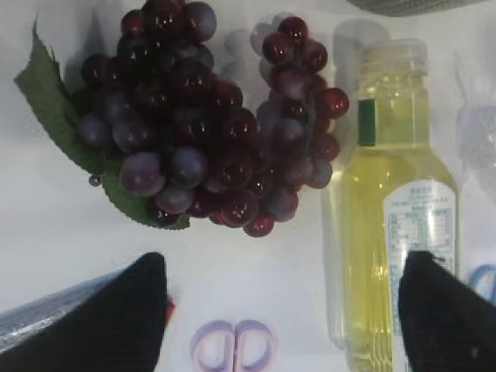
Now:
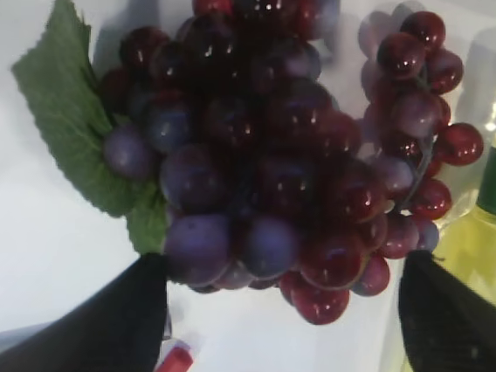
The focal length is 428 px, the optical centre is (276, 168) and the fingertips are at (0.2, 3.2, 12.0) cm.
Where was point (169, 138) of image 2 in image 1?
[116, 112]
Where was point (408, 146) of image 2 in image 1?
[294, 107]
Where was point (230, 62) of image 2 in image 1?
[148, 61]
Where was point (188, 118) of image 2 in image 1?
[127, 99]
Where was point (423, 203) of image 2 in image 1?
[317, 149]
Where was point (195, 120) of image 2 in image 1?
[131, 99]
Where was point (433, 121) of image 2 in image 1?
[304, 86]
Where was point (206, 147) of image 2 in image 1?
[139, 112]
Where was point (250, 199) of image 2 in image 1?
[174, 142]
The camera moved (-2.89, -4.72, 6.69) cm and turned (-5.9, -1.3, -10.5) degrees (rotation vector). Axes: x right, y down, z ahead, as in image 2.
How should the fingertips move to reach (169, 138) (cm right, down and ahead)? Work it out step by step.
Match in image 1: (116, 112)
Lens distortion: small
Without the rotation = (116, 112) rotated by (5.9, 1.3, 10.5) degrees = (141, 39)
Parallax in y = 39 − 138 = -99 px
Pixels from centre = 39 − 168 = -129 px
Depth = (focal length × move down − pixels from centre × move ahead) ÷ parallax = (428 × (-4.72) − (-129) × 6.69) ÷ (-99) = (-2020.16 − (-863.01)) ÷ (-99) = -1157.15 ÷ (-99) = 11.7 cm
Right of the camera = (x − centre x) × depth ÷ focal length = (169 − 276) × 11.7 ÷ 428 = -2.9 cm
Down from the camera = (y − centre y) × depth ÷ focal length = (138 − 168) × 11.7 ÷ 428 = -0.8 cm
Offset = (right, down, depth) − fingertips = (-2.9, -0.8, 11.7) − (0.2, 3.2, 12.0) = (-3.1, -4.0, -0.3) cm
Between the fingers? no
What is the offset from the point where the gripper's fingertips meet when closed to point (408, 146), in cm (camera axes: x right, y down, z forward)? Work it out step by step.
Match in image 1: (294, 107)
Lens distortion: small
Without the rotation = (294, 107) rotated by (5.9, 1.3, 10.5) degrees = (319, 67)
Parallax in x = 319 − 408 = -89 px
Pixels from centre = 319 − 276 = 43 px
Depth = (focal length × move right − pixels from centre × move ahead) ÷ parallax = (428 × (-2.89) − 43 × 6.69) ÷ (-89) = (-1236.92 − 287.67) ÷ (-89) = -1524.59 ÷ (-89) = 17.1 cm
Right of the camera = (x − centre x) × depth ÷ focal length = (408 − 276) × 17.1 ÷ 428 = 5.3 cm
Down from the camera = (y − centre y) × depth ÷ focal length = (146 − 168) × 17.1 ÷ 428 = -0.9 cm
Offset = (right, down, depth) − fingertips = (5.3, -0.9, 17.1) − (0.2, 3.2, 12.0) = (5.1, -4.1, 5.1) cm
Between the fingers? no
